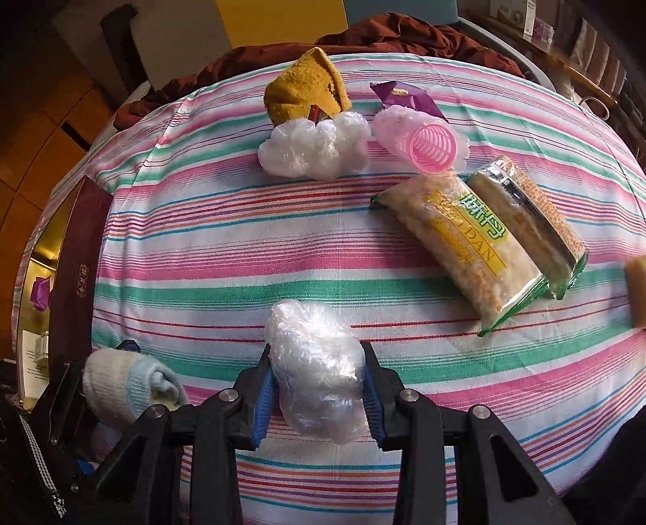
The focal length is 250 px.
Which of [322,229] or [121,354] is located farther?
[322,229]

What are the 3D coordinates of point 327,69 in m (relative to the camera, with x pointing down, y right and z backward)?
(-0.157, 0.008, -0.133)

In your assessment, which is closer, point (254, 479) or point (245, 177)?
point (254, 479)

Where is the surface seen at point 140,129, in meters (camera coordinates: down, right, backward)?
(-0.253, -0.294, -0.274)

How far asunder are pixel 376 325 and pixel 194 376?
4.42 inches

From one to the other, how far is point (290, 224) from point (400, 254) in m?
0.07

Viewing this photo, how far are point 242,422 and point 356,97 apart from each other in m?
0.27

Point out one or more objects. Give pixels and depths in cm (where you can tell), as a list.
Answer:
- pink hair roller [432, 148]: 12.4 cm
- purple wrapper [404, 97]: 14.8 cm
- white plastic wad [315, 150]: 13.4 cm
- open maroon box [77, 275]
- tan sponge [638, 291]
- crumpled clear plastic ball [311, 335]

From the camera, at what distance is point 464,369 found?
0.11m

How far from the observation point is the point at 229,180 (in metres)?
0.18

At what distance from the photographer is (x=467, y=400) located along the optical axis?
103 mm

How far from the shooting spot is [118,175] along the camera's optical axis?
23.1 centimetres

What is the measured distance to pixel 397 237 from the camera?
0.458 feet

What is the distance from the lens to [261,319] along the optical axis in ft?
0.45

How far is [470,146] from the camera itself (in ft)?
0.51

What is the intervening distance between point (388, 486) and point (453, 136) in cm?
19.4

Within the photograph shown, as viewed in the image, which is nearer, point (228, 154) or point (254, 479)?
point (254, 479)

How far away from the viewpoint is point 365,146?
0.14 m
